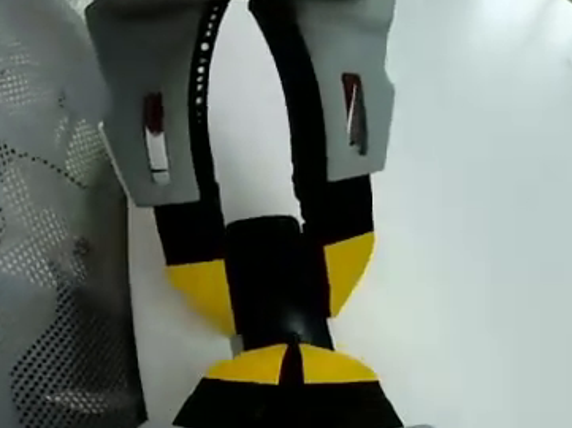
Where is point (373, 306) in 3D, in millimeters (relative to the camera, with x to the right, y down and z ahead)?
(43, 47, 159)

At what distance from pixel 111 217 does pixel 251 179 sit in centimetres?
8.7

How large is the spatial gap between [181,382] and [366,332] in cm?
9.0

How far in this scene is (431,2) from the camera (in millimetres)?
340

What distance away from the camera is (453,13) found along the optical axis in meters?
0.333

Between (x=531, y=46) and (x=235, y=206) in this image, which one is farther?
(x=531, y=46)

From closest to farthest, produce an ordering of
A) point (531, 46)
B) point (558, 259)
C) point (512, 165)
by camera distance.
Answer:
point (558, 259) < point (512, 165) < point (531, 46)

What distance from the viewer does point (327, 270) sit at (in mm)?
125

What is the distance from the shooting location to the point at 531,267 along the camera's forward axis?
6.79 inches

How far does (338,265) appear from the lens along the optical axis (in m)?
0.125

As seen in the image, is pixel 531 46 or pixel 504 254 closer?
pixel 504 254

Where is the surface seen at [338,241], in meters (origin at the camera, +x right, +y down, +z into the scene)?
(0.019, 0.010, 0.120)

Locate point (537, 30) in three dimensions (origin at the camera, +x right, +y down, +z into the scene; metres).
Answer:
(0.412, -0.284, 0.366)

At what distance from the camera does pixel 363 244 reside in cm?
12.3

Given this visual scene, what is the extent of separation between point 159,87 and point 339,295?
0.102 meters

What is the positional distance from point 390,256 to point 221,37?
0.222 m

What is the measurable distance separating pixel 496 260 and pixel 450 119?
116 mm

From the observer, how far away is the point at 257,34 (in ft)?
0.855

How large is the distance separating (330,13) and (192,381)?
0.501ft

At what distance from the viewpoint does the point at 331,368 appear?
0.089 metres

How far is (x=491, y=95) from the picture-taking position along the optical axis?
0.252 metres

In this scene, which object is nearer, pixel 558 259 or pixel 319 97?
pixel 319 97

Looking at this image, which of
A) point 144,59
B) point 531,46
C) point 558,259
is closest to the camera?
point 144,59
